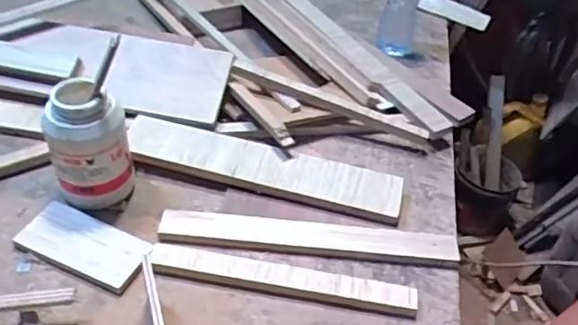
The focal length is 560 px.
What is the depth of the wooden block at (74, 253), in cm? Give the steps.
Endpoints: (29, 222), (138, 273)
Actual size ≈ 14.8 cm
Size in the image = √((138 − 29)² + (273 − 222)²) = 120 px
Depth = focal length × actual size ÷ size in the image = 560 × 14.8 ÷ 120 = 69.1 cm
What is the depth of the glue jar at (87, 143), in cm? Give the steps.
Endpoints: (76, 77), (98, 209)
Actual size ≈ 16.9 cm
Size in the image = √((98 − 76)² + (209 − 77)²) = 134 px
Depth = focal length × actual size ÷ size in the image = 560 × 16.9 ÷ 134 = 70.6 cm
